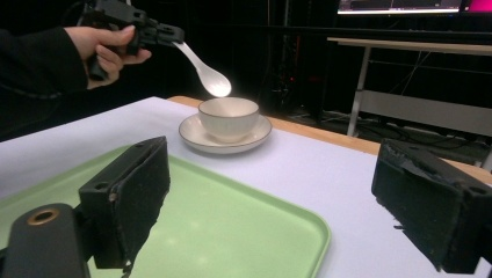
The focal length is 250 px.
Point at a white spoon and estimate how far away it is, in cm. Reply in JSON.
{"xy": [216, 83], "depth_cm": 45.1}
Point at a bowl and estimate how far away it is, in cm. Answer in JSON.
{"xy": [231, 124], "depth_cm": 43.4}
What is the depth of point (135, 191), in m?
0.074
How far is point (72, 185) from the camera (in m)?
0.367
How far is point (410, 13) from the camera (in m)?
1.770
